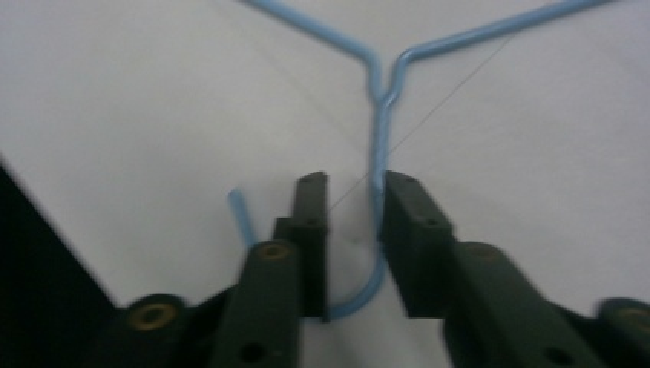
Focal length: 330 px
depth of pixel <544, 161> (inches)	4.8
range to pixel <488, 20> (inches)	5.1
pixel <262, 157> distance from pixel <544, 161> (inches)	4.1
